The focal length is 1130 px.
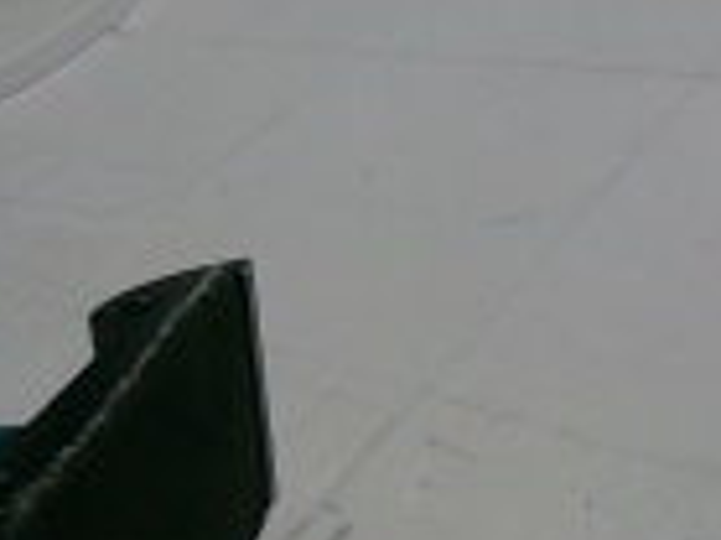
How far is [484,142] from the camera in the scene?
1.000 ft

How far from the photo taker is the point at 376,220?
0.960ft

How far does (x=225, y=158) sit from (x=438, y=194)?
0.285 ft

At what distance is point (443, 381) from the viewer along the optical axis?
23.2cm

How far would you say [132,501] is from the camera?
8.1cm

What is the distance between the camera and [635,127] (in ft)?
0.929

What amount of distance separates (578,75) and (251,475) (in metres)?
0.239

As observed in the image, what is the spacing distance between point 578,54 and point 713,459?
0.169 meters

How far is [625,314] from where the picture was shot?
22.7cm

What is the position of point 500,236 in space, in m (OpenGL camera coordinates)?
(0.034, 0.008, -0.266)

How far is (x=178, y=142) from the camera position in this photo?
37.6 cm

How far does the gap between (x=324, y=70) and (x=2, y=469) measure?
31.7 centimetres

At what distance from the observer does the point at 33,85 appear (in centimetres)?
46.6

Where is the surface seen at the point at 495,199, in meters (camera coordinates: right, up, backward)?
(0.034, 0.017, -0.280)

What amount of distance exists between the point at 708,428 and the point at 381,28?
23.5 cm

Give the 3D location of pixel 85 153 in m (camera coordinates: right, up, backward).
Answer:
(-0.087, 0.038, -0.394)

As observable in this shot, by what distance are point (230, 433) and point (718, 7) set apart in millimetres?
266

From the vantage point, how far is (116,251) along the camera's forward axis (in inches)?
12.98
